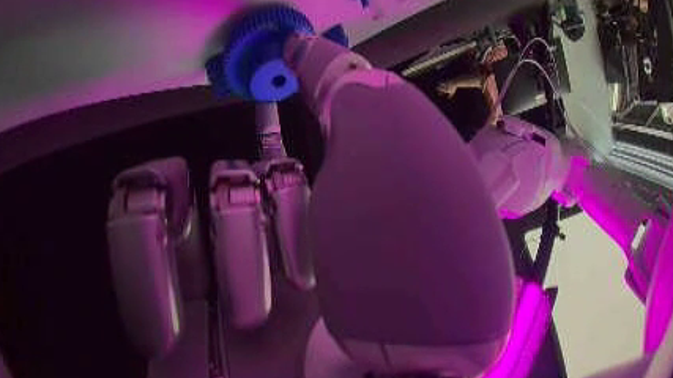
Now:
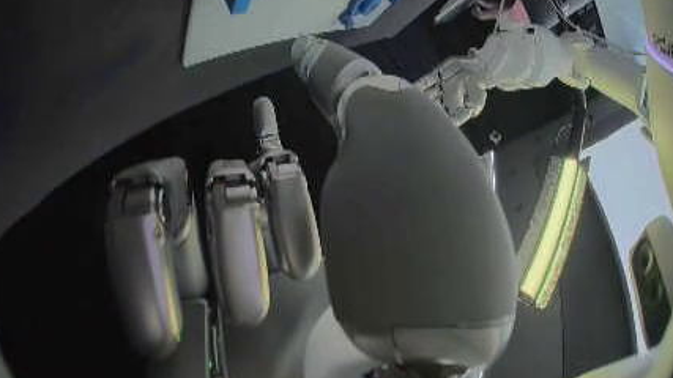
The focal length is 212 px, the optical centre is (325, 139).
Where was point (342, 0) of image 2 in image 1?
[199, 36]
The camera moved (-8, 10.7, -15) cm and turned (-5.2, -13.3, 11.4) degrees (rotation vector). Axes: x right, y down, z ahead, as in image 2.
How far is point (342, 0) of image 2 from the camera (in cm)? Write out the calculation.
Match in image 1: (199, 36)
Lens distortion: too large to triangulate
Depth ≈ 26.4 cm
